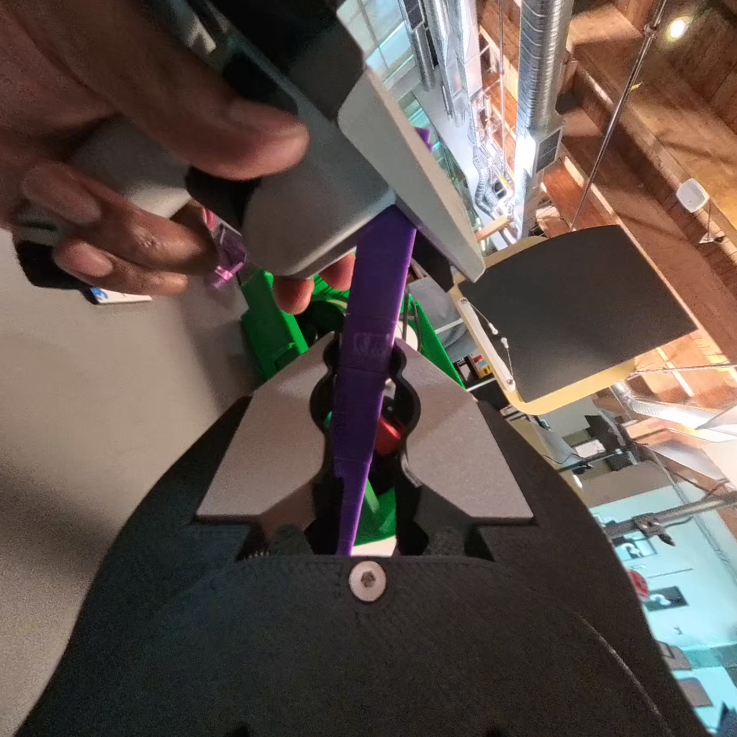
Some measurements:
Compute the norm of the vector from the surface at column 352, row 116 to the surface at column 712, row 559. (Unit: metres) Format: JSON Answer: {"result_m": 7.724}
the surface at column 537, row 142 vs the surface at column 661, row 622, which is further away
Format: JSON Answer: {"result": "surface at column 661, row 622"}
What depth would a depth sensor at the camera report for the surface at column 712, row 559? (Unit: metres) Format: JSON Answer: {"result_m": 4.786}
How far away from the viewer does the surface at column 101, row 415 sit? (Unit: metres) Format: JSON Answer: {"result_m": 0.141}
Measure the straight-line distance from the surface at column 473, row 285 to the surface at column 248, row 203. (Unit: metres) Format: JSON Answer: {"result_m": 0.631}
